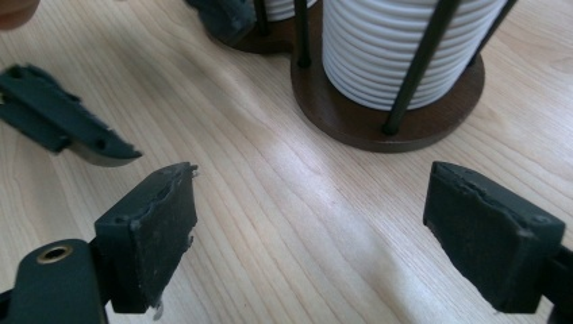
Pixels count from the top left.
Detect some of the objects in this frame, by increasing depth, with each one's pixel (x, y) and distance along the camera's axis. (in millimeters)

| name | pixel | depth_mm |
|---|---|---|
| white plastic cup stack | [369, 46] | 125 |
| dark wooden cup holder | [345, 120] | 155 |

